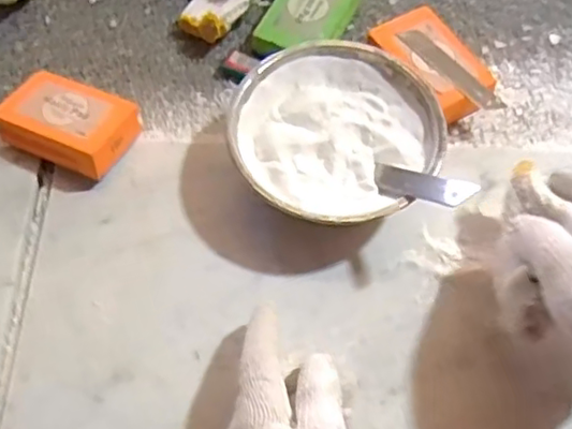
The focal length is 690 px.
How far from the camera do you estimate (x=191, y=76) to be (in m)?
0.570

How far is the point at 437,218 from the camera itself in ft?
1.645

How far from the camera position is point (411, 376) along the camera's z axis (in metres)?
0.447

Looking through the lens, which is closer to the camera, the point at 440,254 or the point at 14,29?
the point at 440,254

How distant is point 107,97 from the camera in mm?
510

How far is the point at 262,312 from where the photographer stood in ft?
1.395

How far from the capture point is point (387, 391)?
441 millimetres

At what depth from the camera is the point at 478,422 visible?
1.425 feet

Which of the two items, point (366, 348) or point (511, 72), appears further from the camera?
point (511, 72)

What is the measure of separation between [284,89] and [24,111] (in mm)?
194

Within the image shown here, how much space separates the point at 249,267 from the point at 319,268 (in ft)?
0.158

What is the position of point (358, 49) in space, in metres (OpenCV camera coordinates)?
(0.054, -0.122, 0.508)

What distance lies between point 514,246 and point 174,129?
0.270m

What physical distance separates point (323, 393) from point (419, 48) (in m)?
0.297

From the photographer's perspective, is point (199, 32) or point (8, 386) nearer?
point (8, 386)

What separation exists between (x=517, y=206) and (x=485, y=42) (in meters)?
0.204

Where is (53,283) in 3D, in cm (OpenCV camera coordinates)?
(-16.0, 4.8, 46.9)

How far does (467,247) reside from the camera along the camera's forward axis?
1.599 feet

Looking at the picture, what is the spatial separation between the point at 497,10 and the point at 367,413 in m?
0.381

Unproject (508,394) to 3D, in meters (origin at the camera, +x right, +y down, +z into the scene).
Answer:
(0.140, 0.113, 0.444)

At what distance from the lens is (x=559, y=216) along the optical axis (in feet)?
1.387

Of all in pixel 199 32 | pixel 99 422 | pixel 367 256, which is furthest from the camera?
pixel 199 32

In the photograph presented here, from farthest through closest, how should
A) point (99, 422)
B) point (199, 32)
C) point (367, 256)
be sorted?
point (199, 32), point (367, 256), point (99, 422)
